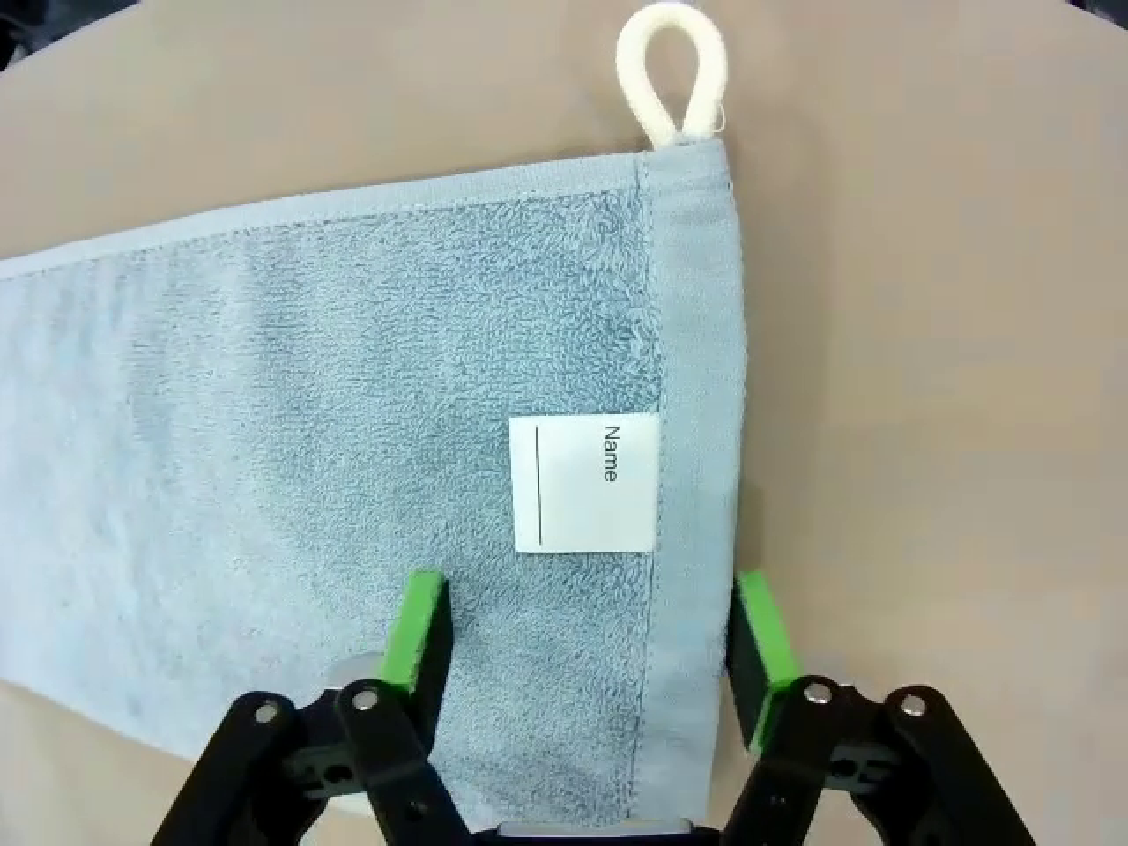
| width of the white label at x=584, y=482 | 3 centimeters |
| the white label at x=584, y=482 depth (from camera) | 14 centimeters |
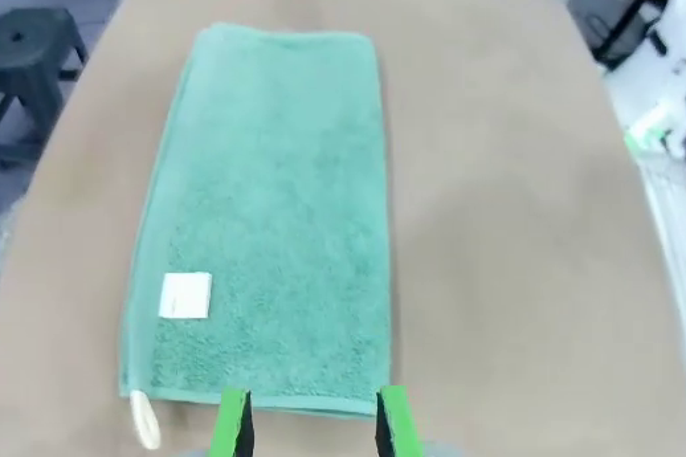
| width of the small white label at x=186, y=297 | 3 centimeters |
| the small white label at x=186, y=297 depth (from camera) | 30 centimeters |
